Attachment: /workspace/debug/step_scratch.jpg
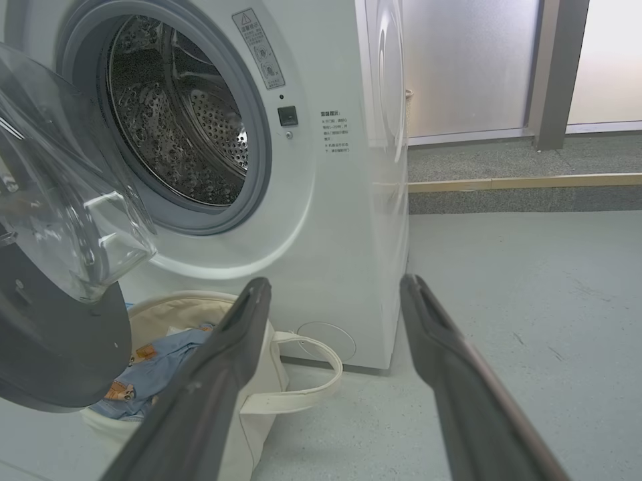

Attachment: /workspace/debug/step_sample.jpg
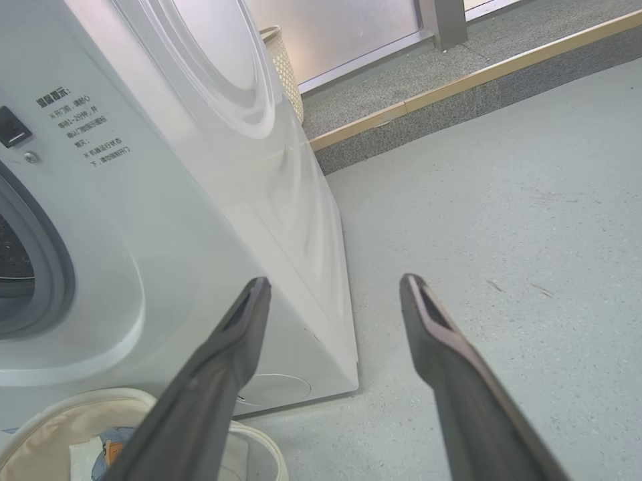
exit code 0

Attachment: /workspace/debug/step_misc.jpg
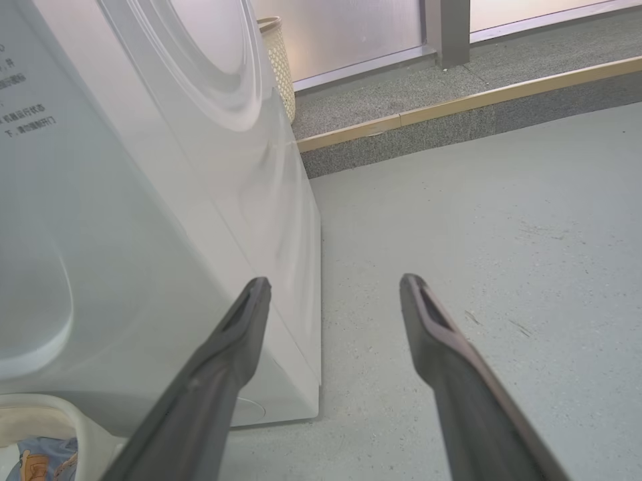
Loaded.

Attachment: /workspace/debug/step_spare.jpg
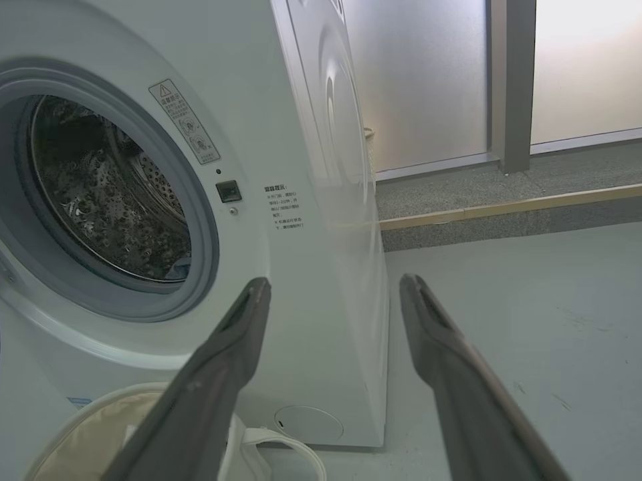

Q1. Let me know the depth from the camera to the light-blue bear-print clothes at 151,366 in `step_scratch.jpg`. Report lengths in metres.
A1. around 0.458 m

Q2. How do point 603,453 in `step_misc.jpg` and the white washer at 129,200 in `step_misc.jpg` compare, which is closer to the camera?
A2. the white washer at 129,200 in `step_misc.jpg`

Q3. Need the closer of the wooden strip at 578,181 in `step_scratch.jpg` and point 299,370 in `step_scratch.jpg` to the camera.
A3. point 299,370 in `step_scratch.jpg`

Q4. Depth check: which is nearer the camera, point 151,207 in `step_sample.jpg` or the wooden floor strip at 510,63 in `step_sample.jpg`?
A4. point 151,207 in `step_sample.jpg`

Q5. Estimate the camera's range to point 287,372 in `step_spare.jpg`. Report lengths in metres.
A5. around 0.443 m

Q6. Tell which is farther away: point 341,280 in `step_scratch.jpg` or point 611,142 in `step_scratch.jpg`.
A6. point 611,142 in `step_scratch.jpg`

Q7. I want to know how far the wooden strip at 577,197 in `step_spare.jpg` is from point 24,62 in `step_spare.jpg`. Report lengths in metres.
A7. around 1.143 m

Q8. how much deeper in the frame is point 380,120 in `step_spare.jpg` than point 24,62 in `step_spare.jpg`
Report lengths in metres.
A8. around 0.838 m

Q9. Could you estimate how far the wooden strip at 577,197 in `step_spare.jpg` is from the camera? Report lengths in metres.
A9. around 0.866 m

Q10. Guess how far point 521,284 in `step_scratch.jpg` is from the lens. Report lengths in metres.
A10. around 0.746 m

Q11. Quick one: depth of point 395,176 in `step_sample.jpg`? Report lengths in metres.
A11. around 0.824 m

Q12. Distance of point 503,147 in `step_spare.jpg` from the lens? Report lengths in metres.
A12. around 1.060 m

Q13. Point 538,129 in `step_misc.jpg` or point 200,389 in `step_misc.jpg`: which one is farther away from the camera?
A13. point 538,129 in `step_misc.jpg`

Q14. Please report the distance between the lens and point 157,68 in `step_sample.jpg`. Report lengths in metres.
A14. around 0.217 m

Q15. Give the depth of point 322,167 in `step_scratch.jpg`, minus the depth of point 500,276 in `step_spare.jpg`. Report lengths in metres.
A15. -0.441 m

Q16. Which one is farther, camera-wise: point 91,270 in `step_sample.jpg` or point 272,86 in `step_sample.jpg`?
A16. point 272,86 in `step_sample.jpg`

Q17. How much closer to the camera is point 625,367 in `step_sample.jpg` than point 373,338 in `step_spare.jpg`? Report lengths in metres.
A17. 0.152 m

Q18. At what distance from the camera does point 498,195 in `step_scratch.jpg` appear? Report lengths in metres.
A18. around 0.980 m

